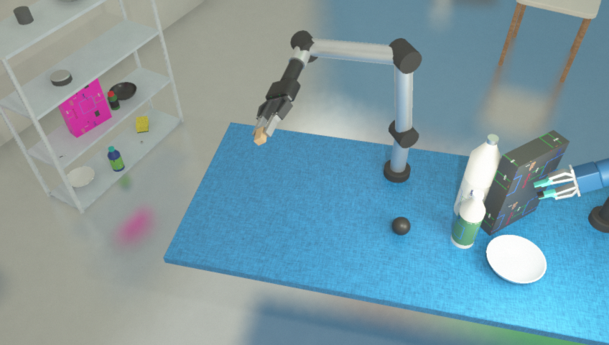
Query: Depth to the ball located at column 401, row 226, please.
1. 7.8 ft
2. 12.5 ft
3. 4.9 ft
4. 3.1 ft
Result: 3
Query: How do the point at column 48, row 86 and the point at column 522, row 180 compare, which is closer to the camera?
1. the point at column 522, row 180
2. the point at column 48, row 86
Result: 1
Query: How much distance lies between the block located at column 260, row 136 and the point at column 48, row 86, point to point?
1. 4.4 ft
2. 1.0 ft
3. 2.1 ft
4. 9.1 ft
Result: 1
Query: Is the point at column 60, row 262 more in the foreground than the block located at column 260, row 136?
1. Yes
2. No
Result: 2
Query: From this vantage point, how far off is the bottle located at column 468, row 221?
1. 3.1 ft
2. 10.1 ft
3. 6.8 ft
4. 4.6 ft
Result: 4
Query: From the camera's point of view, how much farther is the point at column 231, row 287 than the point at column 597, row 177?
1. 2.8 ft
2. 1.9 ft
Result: 1
